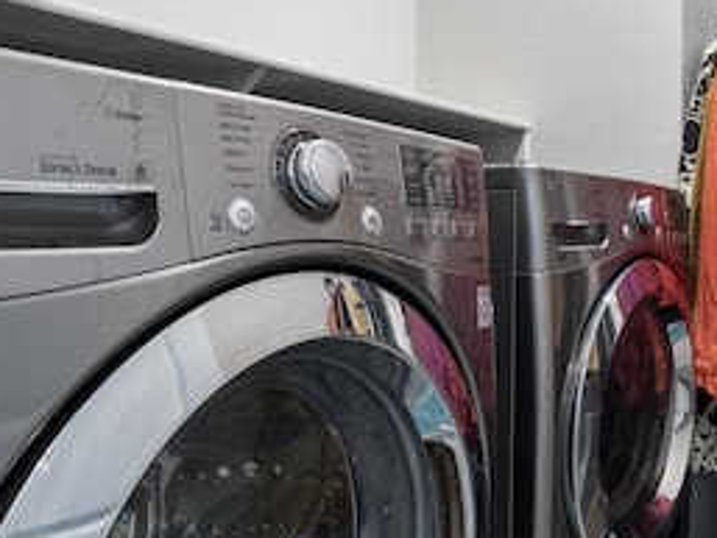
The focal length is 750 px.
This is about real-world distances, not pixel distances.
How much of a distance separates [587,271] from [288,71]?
52 cm

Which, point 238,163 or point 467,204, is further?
point 467,204

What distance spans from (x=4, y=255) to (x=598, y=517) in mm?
854

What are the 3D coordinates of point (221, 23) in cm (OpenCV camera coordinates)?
(-23, -46, 151)

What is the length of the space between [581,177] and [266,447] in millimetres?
536

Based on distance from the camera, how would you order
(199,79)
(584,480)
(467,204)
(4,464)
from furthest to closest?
(199,79) > (584,480) > (467,204) > (4,464)

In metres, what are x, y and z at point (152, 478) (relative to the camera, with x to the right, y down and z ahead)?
(-0.16, 0.18, 0.74)

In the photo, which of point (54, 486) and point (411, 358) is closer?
point (54, 486)

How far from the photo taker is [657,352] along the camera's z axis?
1.25m

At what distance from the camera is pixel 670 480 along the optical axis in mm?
1224

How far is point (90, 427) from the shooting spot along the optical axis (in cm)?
56

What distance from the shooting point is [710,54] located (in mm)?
1393

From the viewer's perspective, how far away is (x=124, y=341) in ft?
1.90

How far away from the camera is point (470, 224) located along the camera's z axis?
86 centimetres

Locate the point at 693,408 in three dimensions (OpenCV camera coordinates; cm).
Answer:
(60, 26, 127)

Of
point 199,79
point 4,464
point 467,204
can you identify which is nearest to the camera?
point 4,464

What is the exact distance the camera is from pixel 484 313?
872 millimetres

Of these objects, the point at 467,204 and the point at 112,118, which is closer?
the point at 112,118

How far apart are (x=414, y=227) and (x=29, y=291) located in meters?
0.36

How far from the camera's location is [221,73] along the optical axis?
1.18 m

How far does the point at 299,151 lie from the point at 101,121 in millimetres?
159

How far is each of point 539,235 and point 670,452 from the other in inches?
21.7

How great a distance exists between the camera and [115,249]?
1.91 feet
